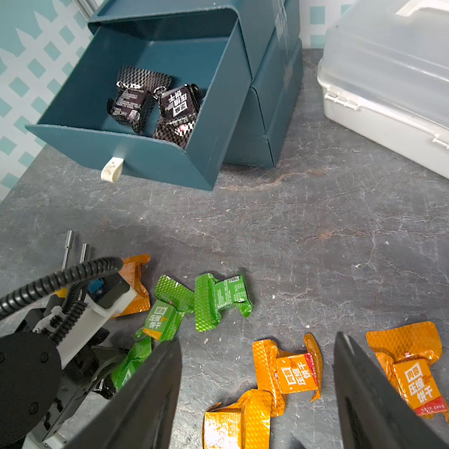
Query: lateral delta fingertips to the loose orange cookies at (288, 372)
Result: right 3.7 centimetres
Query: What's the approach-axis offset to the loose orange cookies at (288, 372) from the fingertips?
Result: 11.1 centimetres
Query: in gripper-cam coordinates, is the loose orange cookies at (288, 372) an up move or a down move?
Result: down
